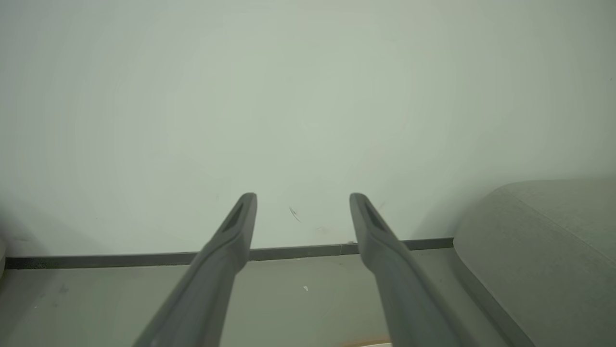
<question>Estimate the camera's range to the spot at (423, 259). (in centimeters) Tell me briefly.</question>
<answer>Estimated at 73.8cm.</answer>
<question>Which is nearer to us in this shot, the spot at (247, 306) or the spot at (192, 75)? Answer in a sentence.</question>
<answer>The spot at (192, 75) is the nearer one.</answer>
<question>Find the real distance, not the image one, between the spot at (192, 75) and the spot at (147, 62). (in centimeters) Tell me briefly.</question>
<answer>About 7.9cm.</answer>
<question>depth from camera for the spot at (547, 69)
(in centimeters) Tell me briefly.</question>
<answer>About 53.1cm.</answer>
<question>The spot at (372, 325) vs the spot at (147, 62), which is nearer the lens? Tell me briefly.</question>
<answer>The spot at (147, 62), I think.</answer>
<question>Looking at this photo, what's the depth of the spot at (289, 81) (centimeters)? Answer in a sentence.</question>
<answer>The camera is 47.3cm from the spot at (289, 81).</answer>
